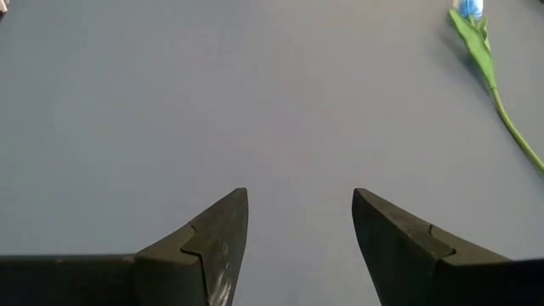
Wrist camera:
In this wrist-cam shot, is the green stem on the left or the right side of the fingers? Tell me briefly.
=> The green stem lies to the gripper's right.
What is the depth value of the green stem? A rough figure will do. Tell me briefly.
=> The green stem has a depth from the camera of 10 inches.
